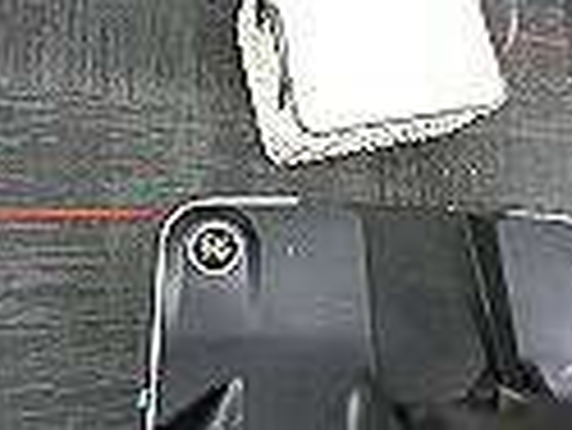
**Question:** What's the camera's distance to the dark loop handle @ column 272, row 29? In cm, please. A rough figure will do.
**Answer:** That's 60 cm.

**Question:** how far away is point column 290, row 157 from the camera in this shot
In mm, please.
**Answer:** Close to 688 mm.

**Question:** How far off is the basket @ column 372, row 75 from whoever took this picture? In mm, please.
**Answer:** About 620 mm from the camera.

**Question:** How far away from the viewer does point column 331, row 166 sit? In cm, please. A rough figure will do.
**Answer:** Depth: 77 cm.

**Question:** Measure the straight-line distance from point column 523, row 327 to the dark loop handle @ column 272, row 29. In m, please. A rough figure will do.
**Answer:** Just about 0.52 m.

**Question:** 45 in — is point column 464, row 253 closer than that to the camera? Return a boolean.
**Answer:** true

